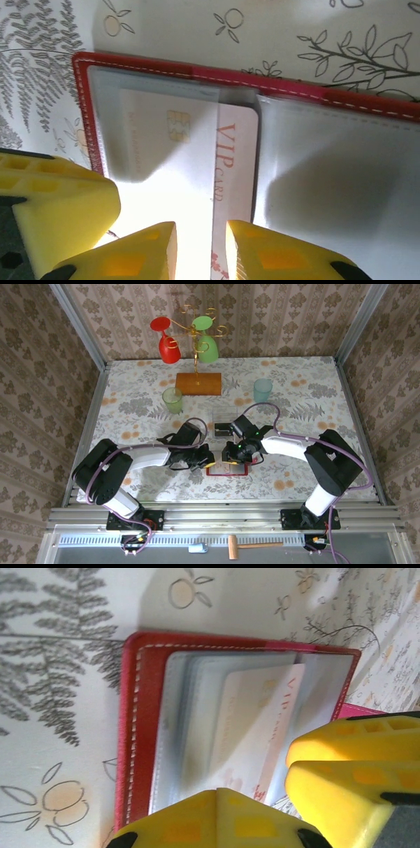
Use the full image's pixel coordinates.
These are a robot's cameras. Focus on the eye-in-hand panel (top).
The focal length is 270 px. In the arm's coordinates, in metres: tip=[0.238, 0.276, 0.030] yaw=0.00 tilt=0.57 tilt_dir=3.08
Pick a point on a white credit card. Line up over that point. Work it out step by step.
White credit card: pixel (235, 166)
Spot straight below the gripper: (221, 210)
Error right in the image ≈ 0.005 m
Error up in the image ≈ 0.021 m
Image right, in the arm's axes = (cos(yaw), sin(yaw)) = (cos(0.00), sin(0.00)) = (1.000, 0.000)
Image up, in the arm's axes = (-sin(yaw), cos(yaw)) = (0.000, 1.000)
Move = error right × image right + error up × image up = 0.005 × (1.000, 0.000) + 0.021 × (0.000, 1.000) = (0.005, 0.021) m
Goal = tip + move = (0.238, 0.276) + (0.005, 0.021) = (0.243, 0.297) m
Length of the move = √(0.005² + 0.021²) = 0.022 m
Lined up already (within 0.02 m)? 0.022 ≥ 0.02, so no
